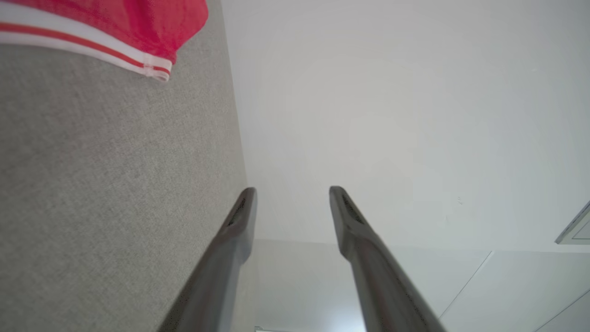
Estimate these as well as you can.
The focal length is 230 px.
### Of the spot at x=88, y=85 and the grey fabric-covered counter at x=115, y=184, which sits deeper in the scene?
grey fabric-covered counter at x=115, y=184

### Of the spot at x=151, y=17 and the spot at x=56, y=15, which sits deeper in the scene?
spot at x=151, y=17

### Of the spot at x=199, y=189 and the red jersey garment at x=138, y=19, which sits deeper in the scene?
spot at x=199, y=189

### Of the spot at x=76, y=195 and the spot at x=138, y=128, which sits deeper in the scene?
spot at x=138, y=128

